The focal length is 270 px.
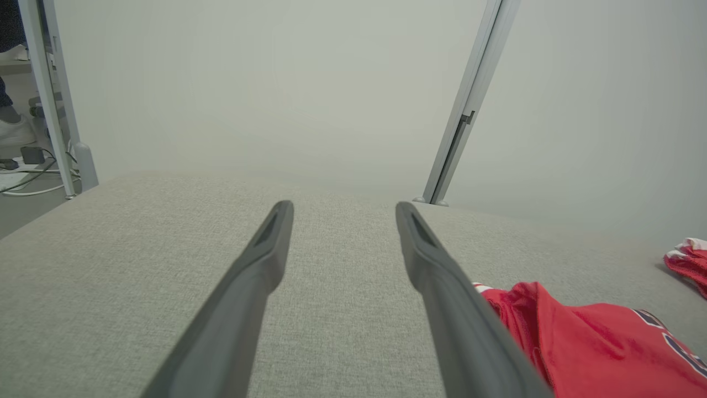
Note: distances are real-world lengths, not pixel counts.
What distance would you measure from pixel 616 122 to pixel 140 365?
1033 mm

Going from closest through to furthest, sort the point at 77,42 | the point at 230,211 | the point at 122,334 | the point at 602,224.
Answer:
1. the point at 122,334
2. the point at 230,211
3. the point at 77,42
4. the point at 602,224

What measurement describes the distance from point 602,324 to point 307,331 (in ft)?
0.787

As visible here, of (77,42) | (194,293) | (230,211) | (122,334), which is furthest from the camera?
(77,42)

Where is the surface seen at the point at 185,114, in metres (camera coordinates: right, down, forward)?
(-0.440, -0.203, 0.704)

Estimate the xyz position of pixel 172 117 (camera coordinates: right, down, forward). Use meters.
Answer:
(-0.479, -0.196, 0.707)

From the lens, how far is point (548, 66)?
2.088 feet

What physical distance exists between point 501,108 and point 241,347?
2.573 ft

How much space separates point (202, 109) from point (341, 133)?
36.6 cm

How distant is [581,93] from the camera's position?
661 millimetres

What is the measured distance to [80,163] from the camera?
0.768 meters

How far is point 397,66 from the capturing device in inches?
25.34

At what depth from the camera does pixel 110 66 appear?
2.140 ft

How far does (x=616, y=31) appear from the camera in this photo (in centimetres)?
59.6

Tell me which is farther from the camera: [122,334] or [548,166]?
[548,166]

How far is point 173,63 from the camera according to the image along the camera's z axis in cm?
64.8

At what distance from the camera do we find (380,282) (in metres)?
0.275

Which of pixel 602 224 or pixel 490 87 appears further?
pixel 602 224

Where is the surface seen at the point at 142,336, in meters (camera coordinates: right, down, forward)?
(-0.153, 0.106, 0.190)

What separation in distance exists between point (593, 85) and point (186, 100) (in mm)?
1031

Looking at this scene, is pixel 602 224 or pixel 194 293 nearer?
pixel 194 293

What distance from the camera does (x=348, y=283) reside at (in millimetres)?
267

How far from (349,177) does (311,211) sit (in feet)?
1.301
